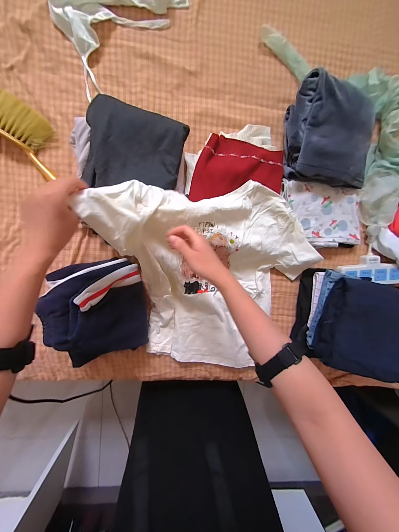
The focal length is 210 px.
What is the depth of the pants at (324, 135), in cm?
49.6
